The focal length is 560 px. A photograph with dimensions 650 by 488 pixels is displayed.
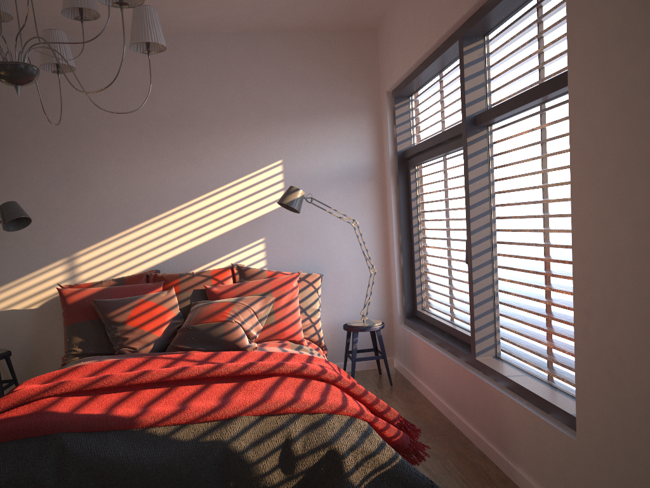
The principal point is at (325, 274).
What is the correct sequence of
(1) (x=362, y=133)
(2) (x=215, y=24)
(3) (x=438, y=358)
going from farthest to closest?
(1) (x=362, y=133) → (2) (x=215, y=24) → (3) (x=438, y=358)

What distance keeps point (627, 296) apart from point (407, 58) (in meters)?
2.71

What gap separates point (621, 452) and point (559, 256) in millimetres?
922

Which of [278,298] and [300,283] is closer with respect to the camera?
[278,298]

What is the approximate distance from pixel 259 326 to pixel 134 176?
5.65 feet

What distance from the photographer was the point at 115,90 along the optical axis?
4.51 metres

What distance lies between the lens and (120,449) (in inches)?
97.5

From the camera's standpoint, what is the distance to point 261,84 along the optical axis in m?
4.66

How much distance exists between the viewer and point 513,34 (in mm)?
2793

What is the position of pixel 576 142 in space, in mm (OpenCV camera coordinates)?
(911, -481, 2035)

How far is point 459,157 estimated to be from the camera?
142 inches

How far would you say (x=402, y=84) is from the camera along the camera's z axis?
4.30 metres

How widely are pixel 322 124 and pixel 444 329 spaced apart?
79.3 inches

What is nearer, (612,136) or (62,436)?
(612,136)

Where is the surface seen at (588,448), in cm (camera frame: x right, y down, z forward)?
(99, 65, 211)

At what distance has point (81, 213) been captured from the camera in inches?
179

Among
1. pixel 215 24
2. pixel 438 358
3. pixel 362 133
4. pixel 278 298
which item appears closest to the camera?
pixel 438 358

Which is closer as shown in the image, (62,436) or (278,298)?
(62,436)

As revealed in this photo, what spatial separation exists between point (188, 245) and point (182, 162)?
679 millimetres

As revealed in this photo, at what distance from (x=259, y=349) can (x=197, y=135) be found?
1972 millimetres

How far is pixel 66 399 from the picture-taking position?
8.86 ft

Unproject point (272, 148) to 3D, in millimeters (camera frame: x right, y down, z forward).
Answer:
(-439, -1061, 4714)

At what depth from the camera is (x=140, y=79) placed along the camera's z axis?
4.53m
